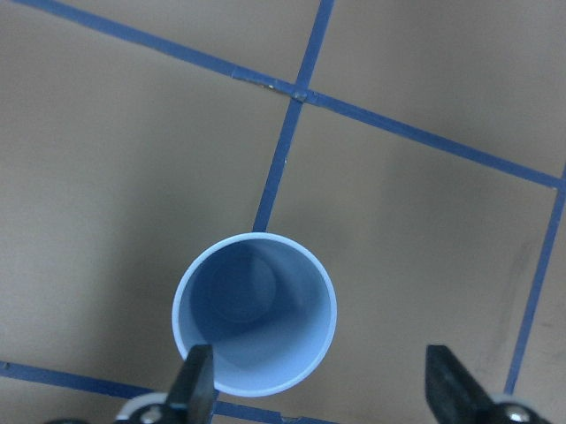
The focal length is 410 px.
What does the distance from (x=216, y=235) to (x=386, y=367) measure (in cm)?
17.0

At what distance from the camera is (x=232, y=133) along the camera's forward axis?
0.981 feet

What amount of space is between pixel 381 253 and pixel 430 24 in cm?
18.7

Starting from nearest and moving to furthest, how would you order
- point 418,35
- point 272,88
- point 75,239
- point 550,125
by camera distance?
1. point 75,239
2. point 272,88
3. point 418,35
4. point 550,125

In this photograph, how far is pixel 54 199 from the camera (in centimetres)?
27.8

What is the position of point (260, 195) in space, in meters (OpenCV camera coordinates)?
(-0.018, -0.013, 0.304)

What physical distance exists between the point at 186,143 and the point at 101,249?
0.095m

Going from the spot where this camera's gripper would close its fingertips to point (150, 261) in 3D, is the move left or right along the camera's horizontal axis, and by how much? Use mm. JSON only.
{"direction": "left", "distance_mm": 108}

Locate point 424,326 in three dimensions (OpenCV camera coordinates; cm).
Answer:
(11.2, 9.1, 33.0)

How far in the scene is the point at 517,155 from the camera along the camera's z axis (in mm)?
343

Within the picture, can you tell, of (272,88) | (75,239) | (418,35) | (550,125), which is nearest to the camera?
(75,239)

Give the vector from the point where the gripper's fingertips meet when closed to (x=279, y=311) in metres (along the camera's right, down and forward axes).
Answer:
(-0.016, 0.012, 0.130)

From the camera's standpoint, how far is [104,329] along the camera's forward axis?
0.286m

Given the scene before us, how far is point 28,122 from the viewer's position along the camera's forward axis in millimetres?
274

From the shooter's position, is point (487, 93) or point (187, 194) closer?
point (187, 194)

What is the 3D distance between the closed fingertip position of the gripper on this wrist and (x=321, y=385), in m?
0.174

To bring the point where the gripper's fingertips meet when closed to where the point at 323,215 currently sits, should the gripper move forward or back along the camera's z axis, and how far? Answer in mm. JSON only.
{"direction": "forward", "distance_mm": 153}

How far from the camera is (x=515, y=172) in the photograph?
1.124 feet

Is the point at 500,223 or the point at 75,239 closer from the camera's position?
the point at 75,239

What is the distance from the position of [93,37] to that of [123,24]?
0.073 feet

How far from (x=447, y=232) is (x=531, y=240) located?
79 millimetres

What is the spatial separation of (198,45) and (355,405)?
0.975ft

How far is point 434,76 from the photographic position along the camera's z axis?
0.327 m

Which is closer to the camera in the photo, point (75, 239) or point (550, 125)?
point (75, 239)

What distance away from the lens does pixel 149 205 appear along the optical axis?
290 mm

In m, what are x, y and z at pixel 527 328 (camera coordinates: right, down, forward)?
(0.206, 0.098, 0.348)

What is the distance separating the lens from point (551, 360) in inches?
13.91
